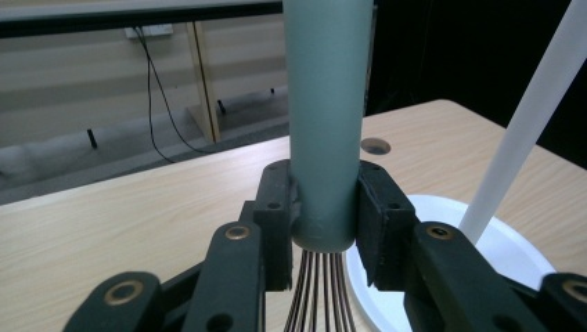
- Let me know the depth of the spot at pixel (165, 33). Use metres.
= 1.261
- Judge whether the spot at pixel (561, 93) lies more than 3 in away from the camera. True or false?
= true
